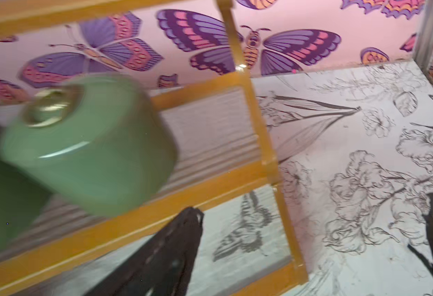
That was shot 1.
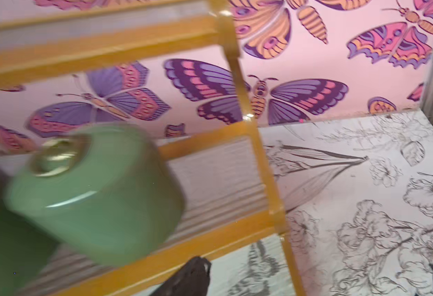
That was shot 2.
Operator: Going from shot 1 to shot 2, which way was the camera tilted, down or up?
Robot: Up
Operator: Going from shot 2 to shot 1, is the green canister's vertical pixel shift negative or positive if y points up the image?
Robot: Positive
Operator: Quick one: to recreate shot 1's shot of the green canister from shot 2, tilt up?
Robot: No
